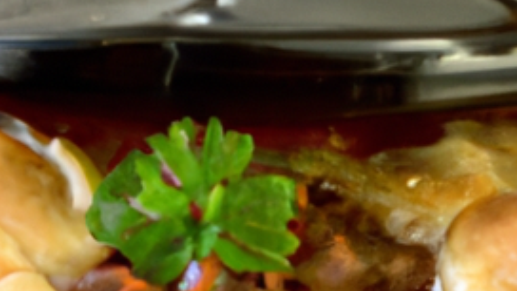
Q1. To grasp the parsley sprig, what opening width is needed? Reply in plain English.
A1. The width across the parsley sprig works out to 3.7 centimeters.

Q2. Depth to the parsley sprig, please. Reply in plain English.
A2. The distance from the camera to the parsley sprig is 31.2 centimeters.

